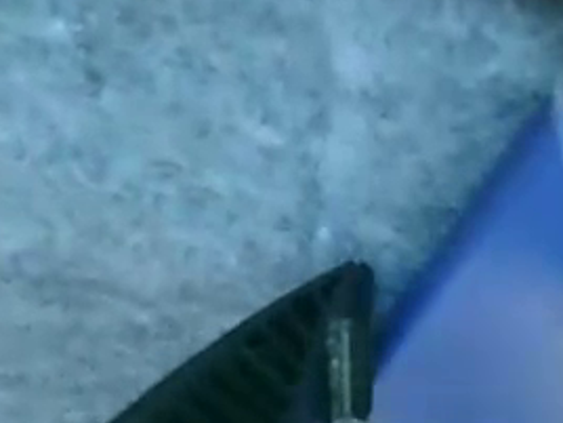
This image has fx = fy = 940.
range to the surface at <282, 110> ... 11 cm.
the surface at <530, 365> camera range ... 11 cm.
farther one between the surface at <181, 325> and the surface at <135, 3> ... The surface at <181, 325>.
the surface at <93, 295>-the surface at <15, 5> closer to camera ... The surface at <15, 5>.
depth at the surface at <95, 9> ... 10 cm.
